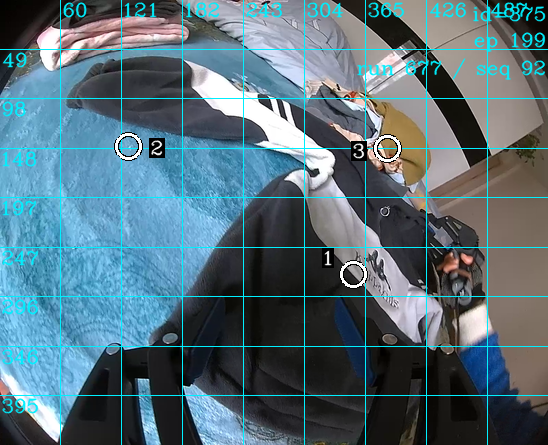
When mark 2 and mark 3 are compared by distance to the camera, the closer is mark 2.
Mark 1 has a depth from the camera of 238mm.
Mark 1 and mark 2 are 274mm apart.
